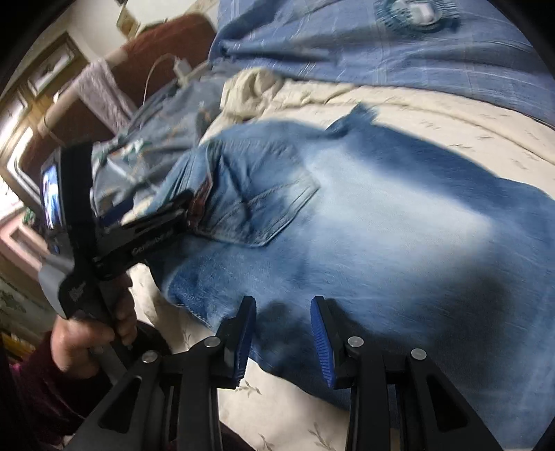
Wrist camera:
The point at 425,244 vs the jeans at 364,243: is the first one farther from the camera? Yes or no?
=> No
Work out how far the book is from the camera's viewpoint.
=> Not in the image
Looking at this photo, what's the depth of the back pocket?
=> 17 centimeters
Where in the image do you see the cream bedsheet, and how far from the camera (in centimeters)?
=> 433,115, 17 centimeters
